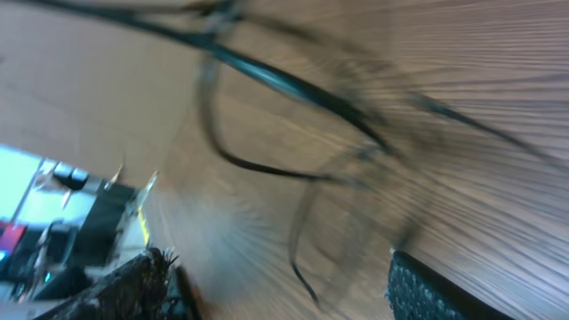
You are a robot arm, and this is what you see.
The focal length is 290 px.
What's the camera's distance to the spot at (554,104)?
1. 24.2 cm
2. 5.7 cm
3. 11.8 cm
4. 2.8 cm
1.
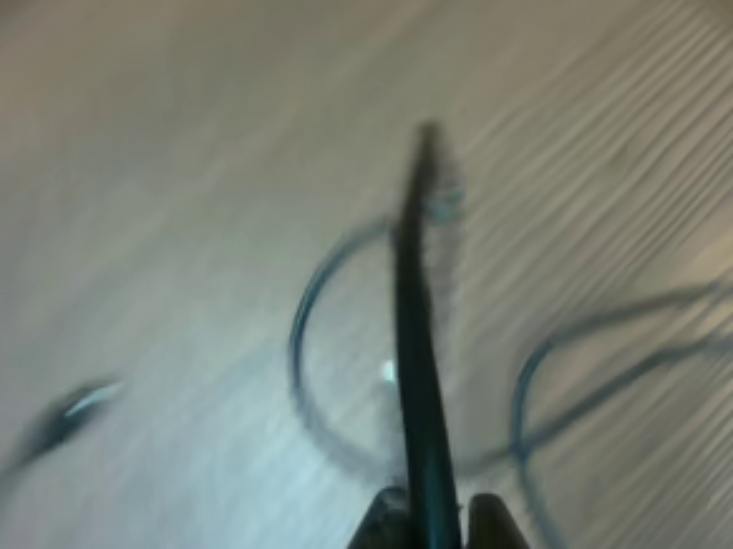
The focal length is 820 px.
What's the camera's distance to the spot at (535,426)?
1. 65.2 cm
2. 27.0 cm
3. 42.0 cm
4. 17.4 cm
3.
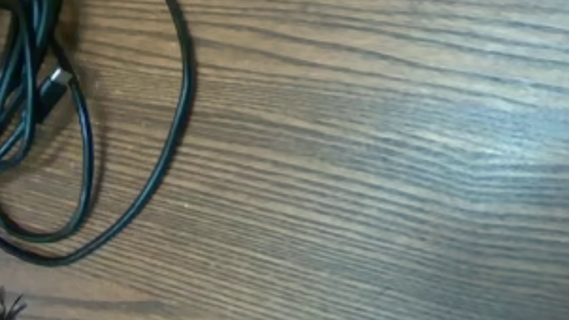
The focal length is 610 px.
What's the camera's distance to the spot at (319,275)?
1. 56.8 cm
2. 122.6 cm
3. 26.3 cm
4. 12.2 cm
3.
